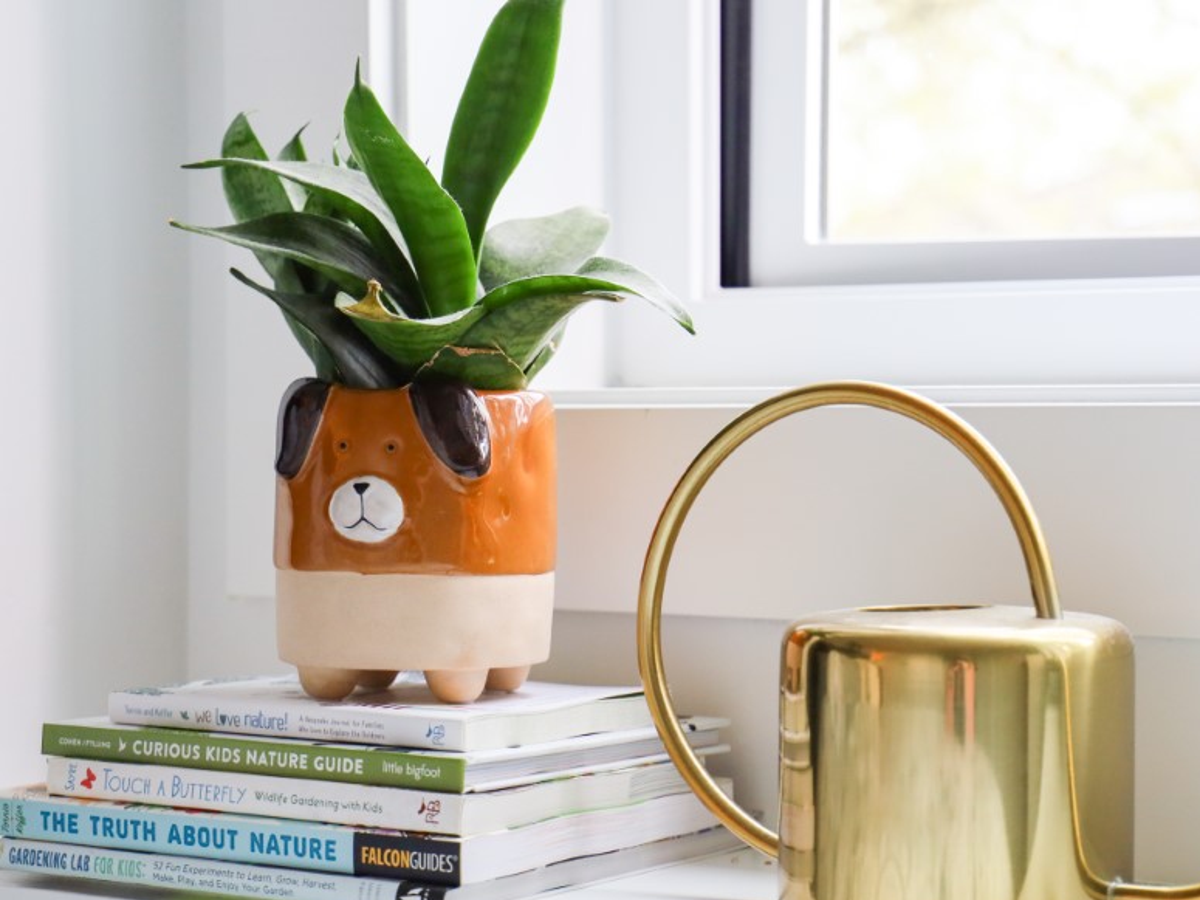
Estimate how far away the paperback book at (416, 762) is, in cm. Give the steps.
Opposite edges: (42, 745), (712, 745)
Physical span ≈ 28.5 cm
Apparent span = 712 - 42 = 670 px
Focal length ≈ 4020 px
Distance = focal length · physical span / apparent span = 4020 · 28.5 / 670 = 171.0 cm
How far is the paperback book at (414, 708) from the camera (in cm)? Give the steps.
Opposite edges: (111, 695), (652, 725)
Physical span ≈ 23.4 cm
Apparent span = √((652 - 111)² + (725 - 695)²) = 542 px
Distance = focal length · physical span / apparent span = 4020 · 23.4 / 542 = 173.6 cm
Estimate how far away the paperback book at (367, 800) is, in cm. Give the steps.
Opposite edges: (46, 788), (688, 792)
Physical span ≈ 27.3 cm
Apparent span = √((688 - 46)² + (792 - 788)²) = 642 px
Distance = focal length · physical span / apparent span = 4020 · 27.3 / 642 = 170.9 cm
